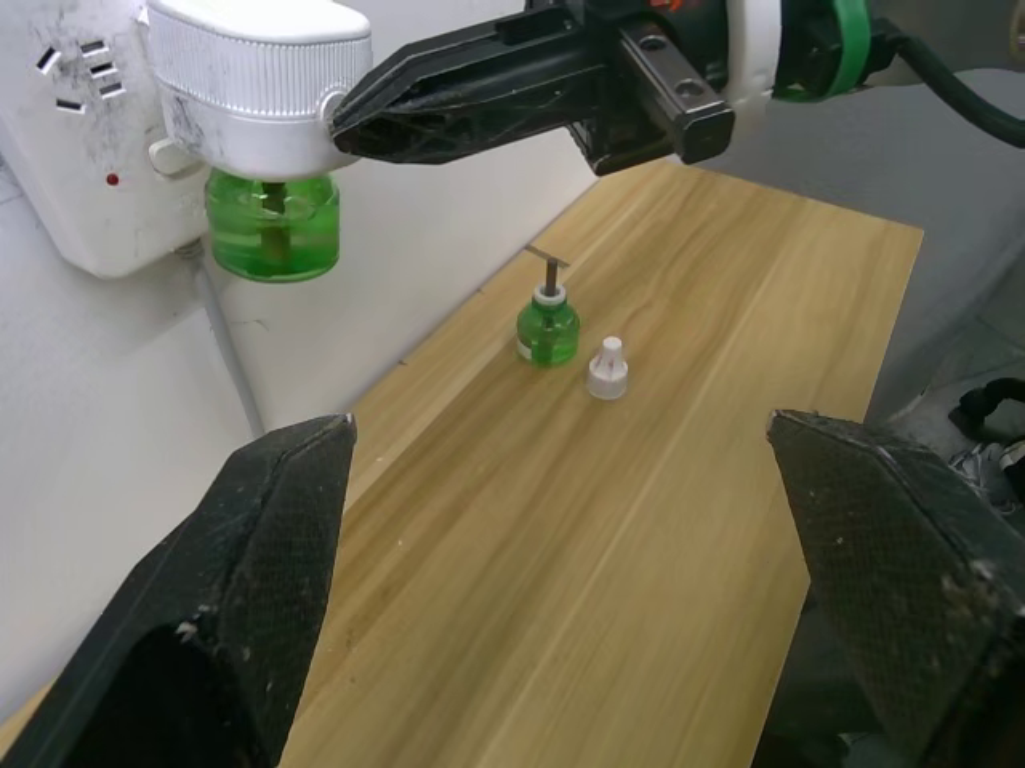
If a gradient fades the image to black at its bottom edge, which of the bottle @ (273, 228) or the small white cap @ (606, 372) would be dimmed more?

The small white cap

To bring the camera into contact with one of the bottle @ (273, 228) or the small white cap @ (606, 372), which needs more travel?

The small white cap

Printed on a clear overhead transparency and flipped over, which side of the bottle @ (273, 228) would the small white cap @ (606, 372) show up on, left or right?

Left

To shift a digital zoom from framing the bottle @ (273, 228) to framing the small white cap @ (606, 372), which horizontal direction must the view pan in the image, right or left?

Right

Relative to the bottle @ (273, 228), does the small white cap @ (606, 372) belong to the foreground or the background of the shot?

The background

